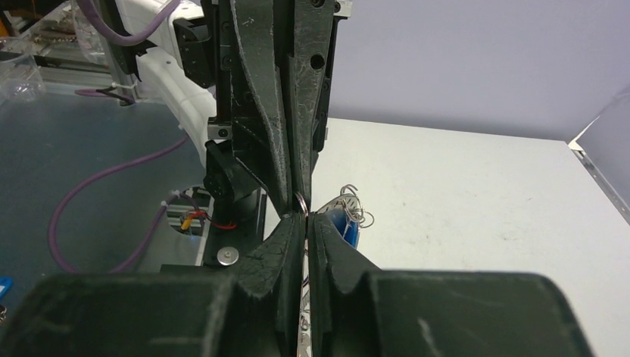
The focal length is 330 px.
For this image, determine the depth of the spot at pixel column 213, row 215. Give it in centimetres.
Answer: roughly 49.9 centimetres
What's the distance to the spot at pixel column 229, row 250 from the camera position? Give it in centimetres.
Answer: roughly 47.0 centimetres
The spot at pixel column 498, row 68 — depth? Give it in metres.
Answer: roughly 0.662 metres
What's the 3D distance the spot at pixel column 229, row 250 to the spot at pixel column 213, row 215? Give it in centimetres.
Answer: roughly 6.3 centimetres
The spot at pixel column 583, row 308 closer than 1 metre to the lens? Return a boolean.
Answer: true
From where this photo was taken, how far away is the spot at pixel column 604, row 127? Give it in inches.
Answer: roughly 29.4 inches
